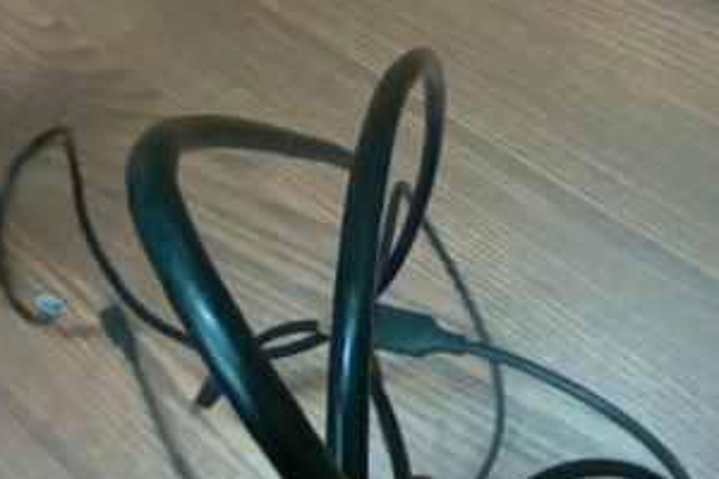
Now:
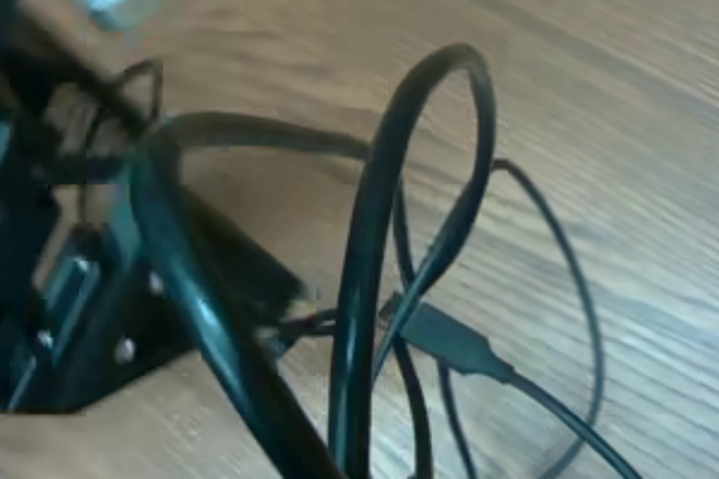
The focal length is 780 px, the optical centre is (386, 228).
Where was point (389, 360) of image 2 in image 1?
hidden
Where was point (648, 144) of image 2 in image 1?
[558, 256]
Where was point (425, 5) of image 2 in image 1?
[351, 104]
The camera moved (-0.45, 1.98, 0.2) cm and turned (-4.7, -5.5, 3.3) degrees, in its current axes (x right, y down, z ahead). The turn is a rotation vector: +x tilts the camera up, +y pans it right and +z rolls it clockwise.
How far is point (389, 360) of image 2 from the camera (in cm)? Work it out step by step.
Match in image 1: hidden, so can't triangulate
Estimated depth ≈ 42.4 cm
